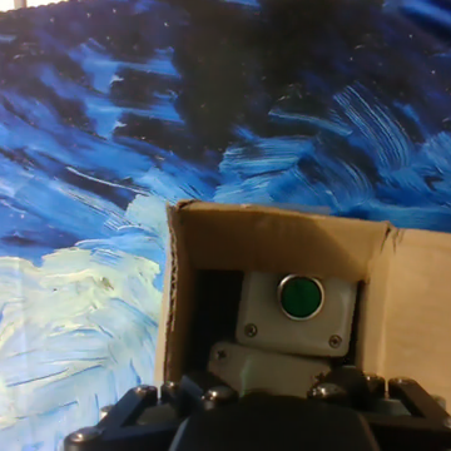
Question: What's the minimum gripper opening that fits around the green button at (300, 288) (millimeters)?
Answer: Just about 26 millimeters.

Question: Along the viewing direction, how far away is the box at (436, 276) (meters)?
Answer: The box at (436, 276) sits about 0.278 meters away.

